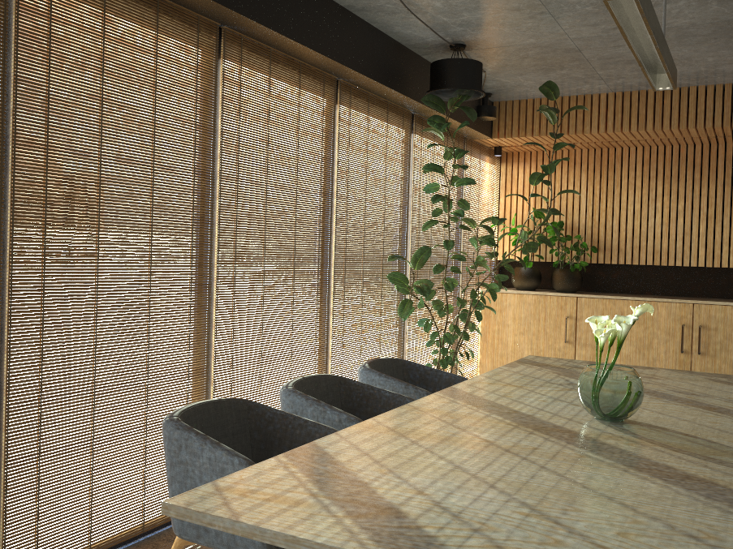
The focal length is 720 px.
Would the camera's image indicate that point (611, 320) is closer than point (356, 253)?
Yes

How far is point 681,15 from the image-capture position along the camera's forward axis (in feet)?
17.5

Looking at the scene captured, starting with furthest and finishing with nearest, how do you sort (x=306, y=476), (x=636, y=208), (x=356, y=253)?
1. (x=636, y=208)
2. (x=356, y=253)
3. (x=306, y=476)

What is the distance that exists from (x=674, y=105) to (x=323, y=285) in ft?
14.3

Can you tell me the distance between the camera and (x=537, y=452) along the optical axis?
2748 millimetres

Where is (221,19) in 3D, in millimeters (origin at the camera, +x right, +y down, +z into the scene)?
(-890, -1560, 4364)

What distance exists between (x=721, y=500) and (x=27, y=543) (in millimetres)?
2996

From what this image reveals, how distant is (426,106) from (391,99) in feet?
1.43

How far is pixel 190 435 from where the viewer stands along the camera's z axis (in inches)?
118

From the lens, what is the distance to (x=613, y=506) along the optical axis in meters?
2.18

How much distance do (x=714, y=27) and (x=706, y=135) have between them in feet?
8.80

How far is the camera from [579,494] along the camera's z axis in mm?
2282

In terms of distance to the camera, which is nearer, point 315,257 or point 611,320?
point 611,320

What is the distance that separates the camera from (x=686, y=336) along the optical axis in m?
8.00

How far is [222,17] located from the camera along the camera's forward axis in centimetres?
432

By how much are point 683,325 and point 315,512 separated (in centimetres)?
691

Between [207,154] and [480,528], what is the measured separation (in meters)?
3.11

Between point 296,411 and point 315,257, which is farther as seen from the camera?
point 315,257

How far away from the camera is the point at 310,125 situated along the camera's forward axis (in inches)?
214

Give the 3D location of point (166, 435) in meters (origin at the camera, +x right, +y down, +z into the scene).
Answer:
(-0.86, 0.69, 3.07)

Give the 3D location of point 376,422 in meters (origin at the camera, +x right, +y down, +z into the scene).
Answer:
(0.04, 0.64, 3.15)

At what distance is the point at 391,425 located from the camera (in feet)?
10.2

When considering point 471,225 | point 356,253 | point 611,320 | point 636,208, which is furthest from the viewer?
point 636,208
